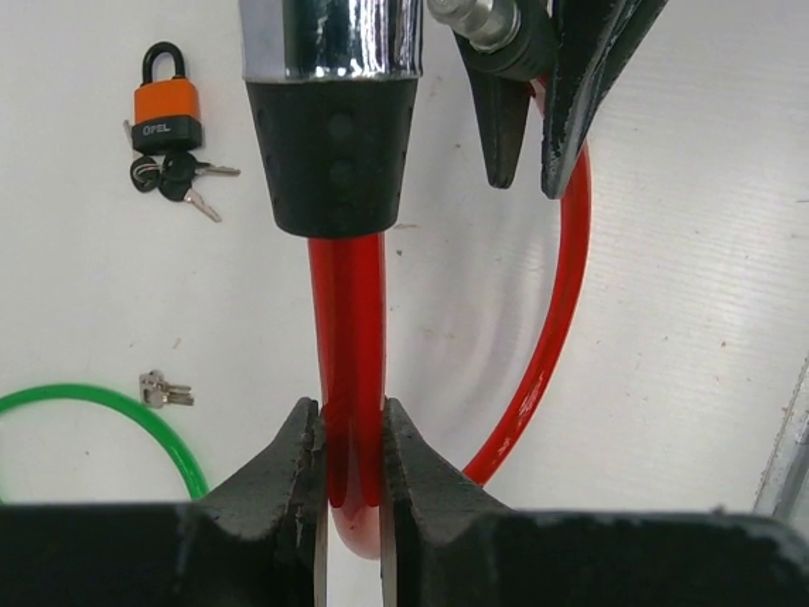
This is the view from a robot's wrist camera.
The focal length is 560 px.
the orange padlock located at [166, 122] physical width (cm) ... 4.3
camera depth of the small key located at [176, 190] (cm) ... 38.1
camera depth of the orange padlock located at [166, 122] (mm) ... 360
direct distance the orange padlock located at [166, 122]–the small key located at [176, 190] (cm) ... 4.4
